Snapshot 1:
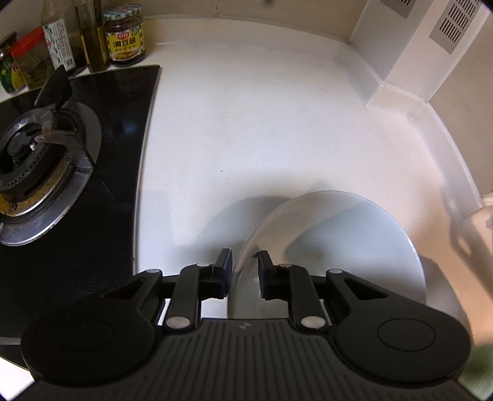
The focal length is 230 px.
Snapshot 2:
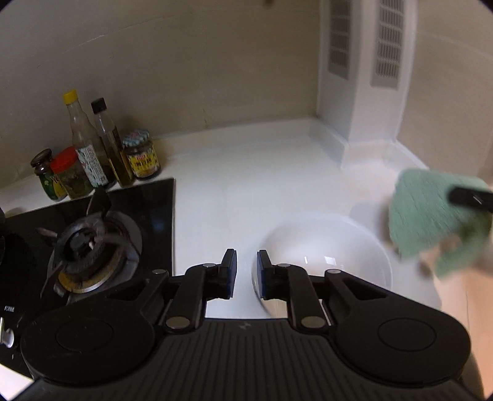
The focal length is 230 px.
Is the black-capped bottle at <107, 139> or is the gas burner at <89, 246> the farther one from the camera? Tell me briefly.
The black-capped bottle lies farther out.
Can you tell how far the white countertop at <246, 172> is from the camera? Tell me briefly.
The depth is 46.9 cm.
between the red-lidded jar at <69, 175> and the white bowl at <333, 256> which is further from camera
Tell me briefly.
The red-lidded jar sits farther back.
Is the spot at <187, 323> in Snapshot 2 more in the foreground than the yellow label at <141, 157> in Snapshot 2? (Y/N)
Y.
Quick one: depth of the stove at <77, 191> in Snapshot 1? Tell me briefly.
Close to 18.4 cm.
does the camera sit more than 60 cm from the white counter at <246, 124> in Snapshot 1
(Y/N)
N.
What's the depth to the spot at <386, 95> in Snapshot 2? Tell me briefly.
Maybe 37.9 cm.
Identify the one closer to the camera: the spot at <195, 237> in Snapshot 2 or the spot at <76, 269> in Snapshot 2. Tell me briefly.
Looks like the spot at <76, 269> in Snapshot 2.
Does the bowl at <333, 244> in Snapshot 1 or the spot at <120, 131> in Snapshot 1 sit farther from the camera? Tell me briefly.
That's the spot at <120, 131> in Snapshot 1.
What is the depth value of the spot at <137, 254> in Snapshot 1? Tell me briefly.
18.2 cm, roughly.
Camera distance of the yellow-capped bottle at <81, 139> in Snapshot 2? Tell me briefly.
36.3 cm, roughly.
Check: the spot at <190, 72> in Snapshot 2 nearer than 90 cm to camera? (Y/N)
Y.
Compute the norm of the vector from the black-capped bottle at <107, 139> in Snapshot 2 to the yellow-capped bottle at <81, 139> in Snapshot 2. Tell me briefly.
Looks like 6.2 cm.
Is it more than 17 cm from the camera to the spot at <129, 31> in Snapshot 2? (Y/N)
Y.
